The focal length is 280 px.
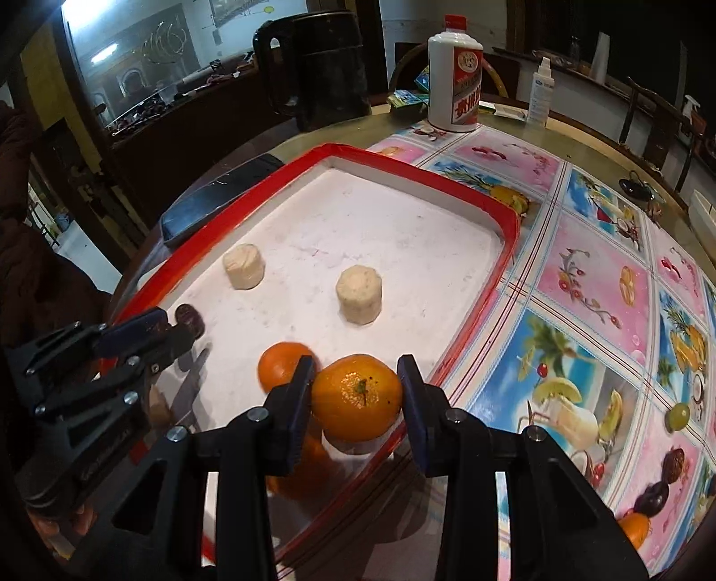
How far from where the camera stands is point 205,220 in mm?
252

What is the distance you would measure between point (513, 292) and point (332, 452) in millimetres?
158

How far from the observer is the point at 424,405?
8.1 cm

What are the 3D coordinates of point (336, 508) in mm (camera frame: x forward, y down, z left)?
(93, 93, 8)

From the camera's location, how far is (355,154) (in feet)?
0.80

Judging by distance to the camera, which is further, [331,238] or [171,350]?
[331,238]

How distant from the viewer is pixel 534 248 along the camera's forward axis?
7.65 inches

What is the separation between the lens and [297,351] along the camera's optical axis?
13.5 centimetres

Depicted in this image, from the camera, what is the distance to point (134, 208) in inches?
33.11

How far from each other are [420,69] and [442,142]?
1.50 m

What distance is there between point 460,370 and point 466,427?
87mm

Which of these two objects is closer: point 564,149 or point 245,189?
point 245,189

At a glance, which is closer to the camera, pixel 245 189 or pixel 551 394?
pixel 551 394

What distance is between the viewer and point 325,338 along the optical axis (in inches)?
6.54

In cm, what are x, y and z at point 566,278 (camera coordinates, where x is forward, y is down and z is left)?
(17.4, -1.3, -17.1)

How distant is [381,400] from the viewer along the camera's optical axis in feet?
0.29

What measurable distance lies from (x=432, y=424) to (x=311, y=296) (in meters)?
0.13
